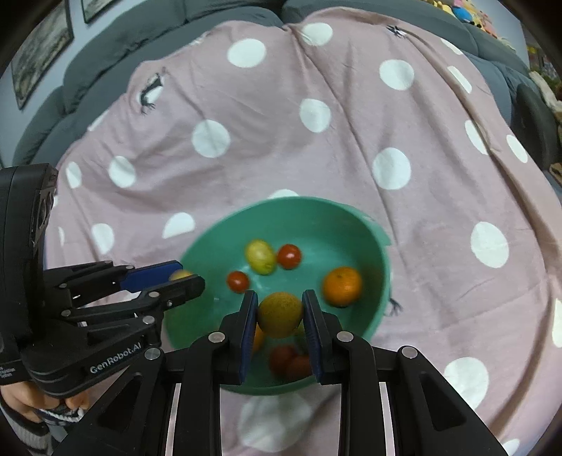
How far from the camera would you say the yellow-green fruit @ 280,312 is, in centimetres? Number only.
11
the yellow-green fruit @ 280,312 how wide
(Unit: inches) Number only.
1
